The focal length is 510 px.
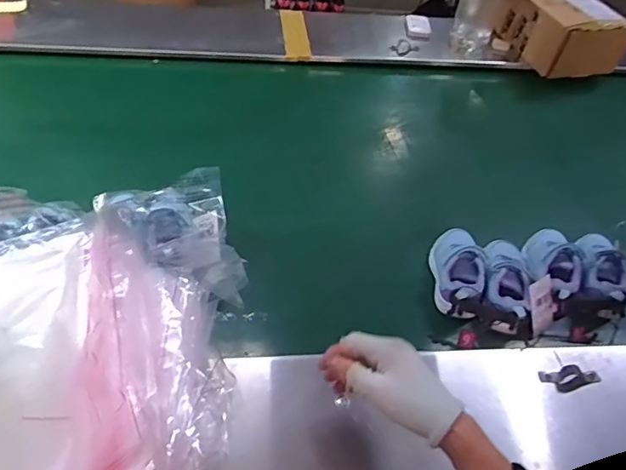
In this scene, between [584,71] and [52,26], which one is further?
[584,71]

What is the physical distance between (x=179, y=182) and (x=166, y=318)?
35.6 centimetres

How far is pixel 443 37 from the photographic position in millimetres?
1310

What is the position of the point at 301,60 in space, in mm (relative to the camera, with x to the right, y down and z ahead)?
(-28, -408, 1204)

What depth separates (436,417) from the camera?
474 mm

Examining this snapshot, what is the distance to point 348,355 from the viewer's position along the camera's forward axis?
51.6 cm

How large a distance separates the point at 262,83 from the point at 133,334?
85.0 centimetres

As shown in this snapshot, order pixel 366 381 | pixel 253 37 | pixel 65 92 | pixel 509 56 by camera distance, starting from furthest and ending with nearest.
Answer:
pixel 509 56 → pixel 253 37 → pixel 65 92 → pixel 366 381

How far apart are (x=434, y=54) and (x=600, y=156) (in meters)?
0.469

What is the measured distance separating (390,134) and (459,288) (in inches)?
19.32

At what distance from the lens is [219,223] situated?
0.725 meters

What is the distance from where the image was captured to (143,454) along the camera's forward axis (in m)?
0.336

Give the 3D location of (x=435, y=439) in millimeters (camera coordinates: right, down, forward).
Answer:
(111, 186, 470)

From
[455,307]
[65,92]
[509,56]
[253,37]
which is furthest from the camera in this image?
[509,56]

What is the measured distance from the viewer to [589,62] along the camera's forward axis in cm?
145.1

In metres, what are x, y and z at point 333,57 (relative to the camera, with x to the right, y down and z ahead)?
(0.049, -0.427, 1.239)

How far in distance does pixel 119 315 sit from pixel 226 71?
2.711 feet

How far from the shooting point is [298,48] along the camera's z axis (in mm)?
1227

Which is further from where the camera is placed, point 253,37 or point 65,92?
point 253,37

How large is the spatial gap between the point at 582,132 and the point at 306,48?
26.87 inches

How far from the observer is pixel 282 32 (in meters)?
1.261

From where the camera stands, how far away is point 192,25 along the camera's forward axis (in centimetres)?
119.6

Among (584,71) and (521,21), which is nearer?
(521,21)
